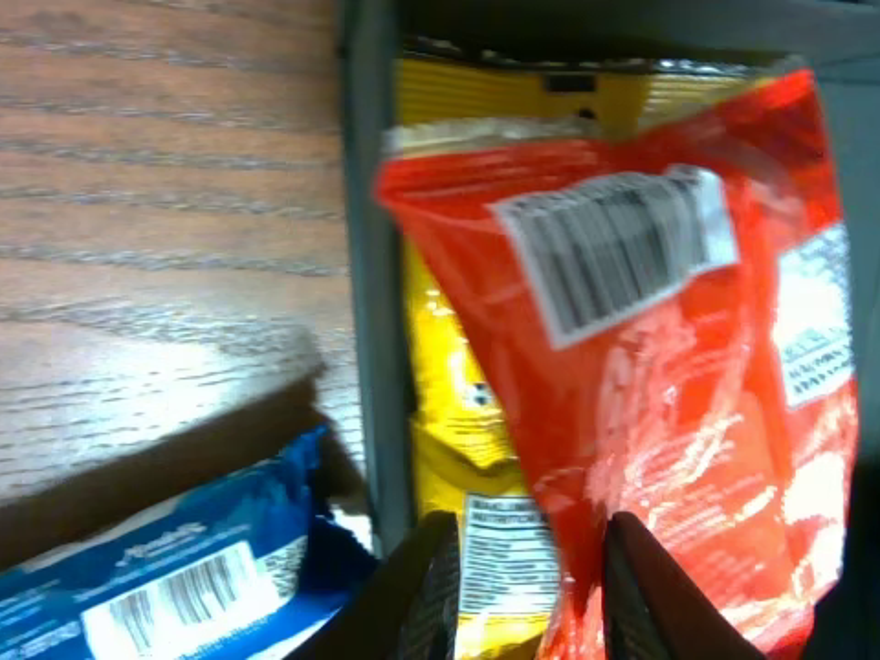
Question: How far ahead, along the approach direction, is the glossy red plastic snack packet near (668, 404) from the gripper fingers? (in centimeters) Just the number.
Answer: 1.2

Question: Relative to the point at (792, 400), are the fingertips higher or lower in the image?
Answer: lower

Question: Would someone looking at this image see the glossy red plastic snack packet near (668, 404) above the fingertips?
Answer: yes

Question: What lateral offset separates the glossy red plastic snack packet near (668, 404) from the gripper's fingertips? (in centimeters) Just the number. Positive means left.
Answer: -2.4

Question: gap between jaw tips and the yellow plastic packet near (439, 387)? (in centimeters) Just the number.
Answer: 4.8

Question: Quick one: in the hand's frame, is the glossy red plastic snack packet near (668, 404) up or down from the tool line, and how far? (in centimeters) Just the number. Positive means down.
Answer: -1.8

